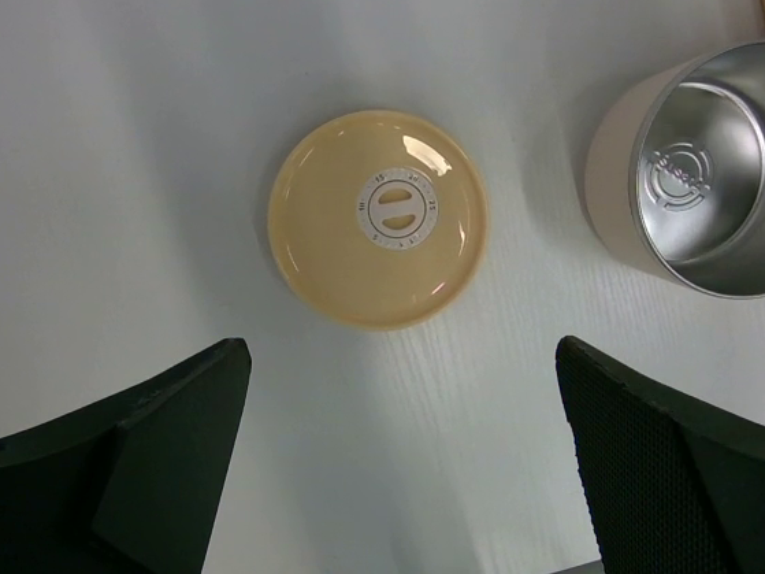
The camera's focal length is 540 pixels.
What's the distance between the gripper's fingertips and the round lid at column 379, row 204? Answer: 0.141 m.
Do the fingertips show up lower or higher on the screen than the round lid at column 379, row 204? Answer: Lower.
